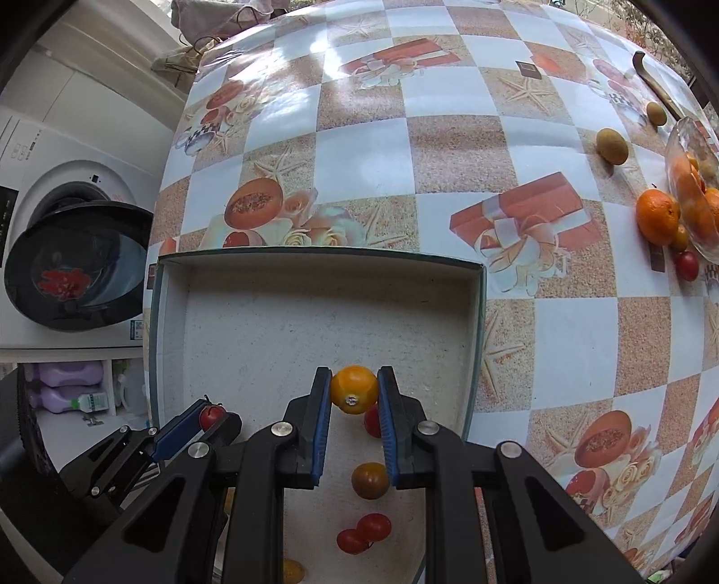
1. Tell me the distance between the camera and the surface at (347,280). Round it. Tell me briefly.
The camera is 16 cm from the surface at (347,280).
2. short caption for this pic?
Robot gripper holding a small yellow-orange fruit over a box
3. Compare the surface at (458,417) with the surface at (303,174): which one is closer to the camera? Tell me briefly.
The closer one is the surface at (458,417).
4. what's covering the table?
A checkered tablecloth with seashell and gift prints
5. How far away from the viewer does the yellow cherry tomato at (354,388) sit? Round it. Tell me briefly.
The yellow cherry tomato at (354,388) sits about 10 cm away.
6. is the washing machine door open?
Yes, it's open
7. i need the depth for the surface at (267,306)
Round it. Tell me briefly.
17 cm from the camera.
